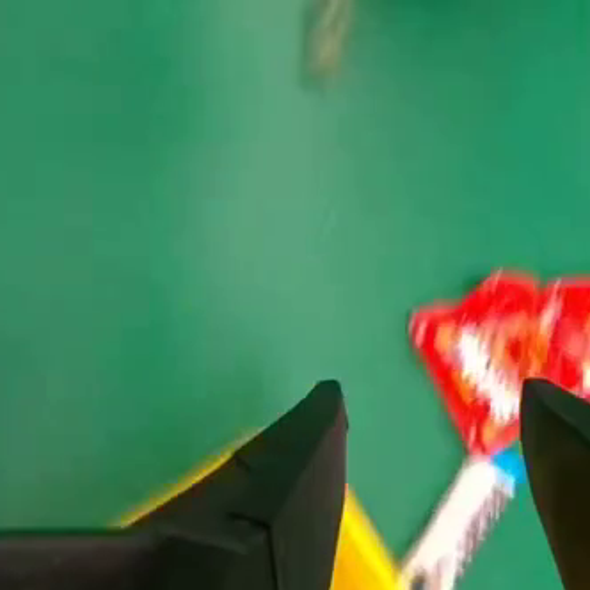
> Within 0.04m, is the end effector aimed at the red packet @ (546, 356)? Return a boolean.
false
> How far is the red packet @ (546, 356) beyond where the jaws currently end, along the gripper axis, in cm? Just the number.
17.4
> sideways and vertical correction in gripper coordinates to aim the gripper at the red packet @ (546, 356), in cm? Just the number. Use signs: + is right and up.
7.7, -6.6
